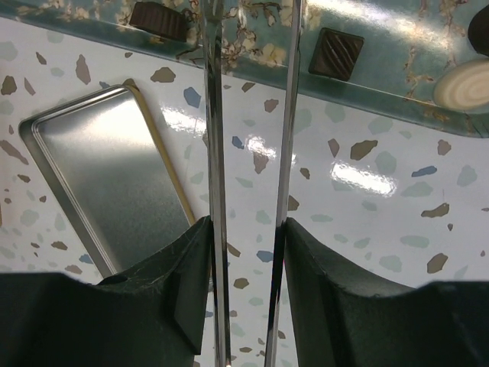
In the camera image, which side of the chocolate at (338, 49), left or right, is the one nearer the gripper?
Left.

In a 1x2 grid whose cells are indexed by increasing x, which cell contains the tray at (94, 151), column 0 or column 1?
Column 0.

